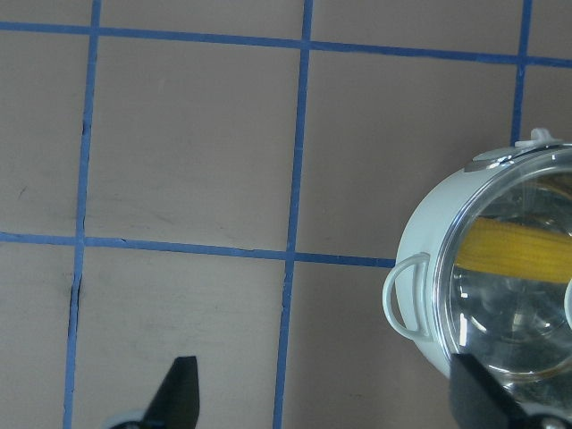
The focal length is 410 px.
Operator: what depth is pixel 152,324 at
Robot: Close to 468 mm.
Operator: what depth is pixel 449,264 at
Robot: Close to 337 mm.
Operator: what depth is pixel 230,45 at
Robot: Close to 465 mm.
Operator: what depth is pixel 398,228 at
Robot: Close to 464 mm.
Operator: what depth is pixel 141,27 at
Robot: Close to 466 mm.
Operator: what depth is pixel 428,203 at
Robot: Close to 408 mm.
